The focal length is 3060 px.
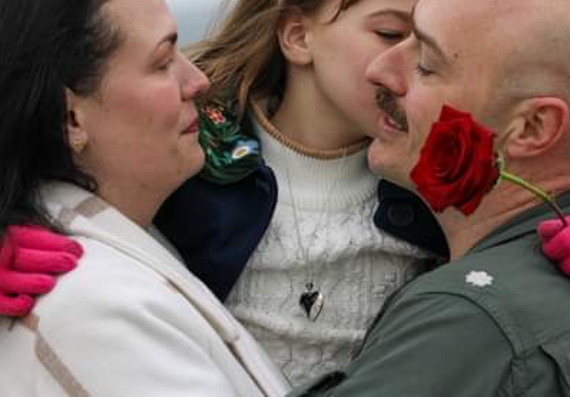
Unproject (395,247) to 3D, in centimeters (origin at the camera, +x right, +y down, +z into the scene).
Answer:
(17, 8, 473)

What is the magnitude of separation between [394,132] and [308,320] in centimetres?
38

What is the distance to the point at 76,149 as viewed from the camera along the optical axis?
13.6 ft

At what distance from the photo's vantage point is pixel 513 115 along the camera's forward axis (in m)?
4.06

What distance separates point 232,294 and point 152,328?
850 mm

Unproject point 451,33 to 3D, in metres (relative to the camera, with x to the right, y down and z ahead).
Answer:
(0.22, -0.22, 4.11)

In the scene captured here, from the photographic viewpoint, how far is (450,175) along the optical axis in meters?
3.72

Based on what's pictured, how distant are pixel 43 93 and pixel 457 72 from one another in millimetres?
553

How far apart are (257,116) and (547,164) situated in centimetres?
90

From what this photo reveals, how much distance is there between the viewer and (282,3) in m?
4.92

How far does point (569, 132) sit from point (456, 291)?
375 millimetres

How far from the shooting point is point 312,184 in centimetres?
487

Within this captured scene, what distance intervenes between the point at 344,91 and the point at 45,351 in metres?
1.00

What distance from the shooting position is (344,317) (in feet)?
15.4

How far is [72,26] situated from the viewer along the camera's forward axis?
4105mm

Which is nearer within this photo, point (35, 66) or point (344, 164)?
point (35, 66)

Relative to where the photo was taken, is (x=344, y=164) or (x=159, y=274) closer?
(x=159, y=274)

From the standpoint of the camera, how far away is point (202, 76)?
174 inches

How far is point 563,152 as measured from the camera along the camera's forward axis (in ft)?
13.6

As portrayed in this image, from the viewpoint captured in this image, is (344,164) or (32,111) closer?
(32,111)

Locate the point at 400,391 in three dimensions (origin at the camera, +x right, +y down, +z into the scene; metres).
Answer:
(0.14, 0.23, 3.61)
